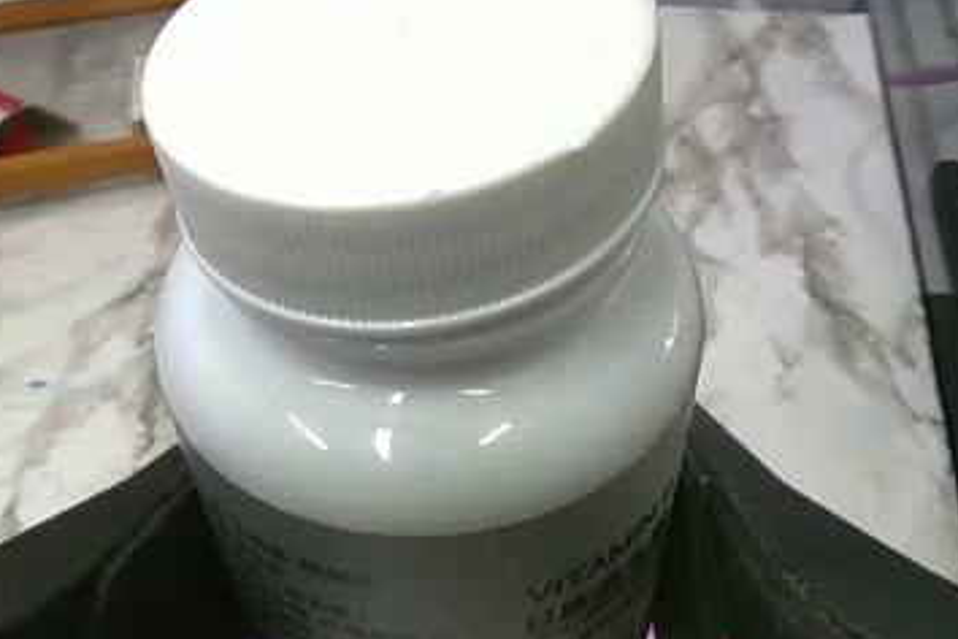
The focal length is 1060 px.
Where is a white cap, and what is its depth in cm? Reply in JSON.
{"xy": [407, 106], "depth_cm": 7.2}
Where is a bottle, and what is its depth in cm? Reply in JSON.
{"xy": [431, 315], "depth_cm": 7.3}
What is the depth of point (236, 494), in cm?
8.7
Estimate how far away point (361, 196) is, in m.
0.066
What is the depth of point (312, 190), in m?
0.067
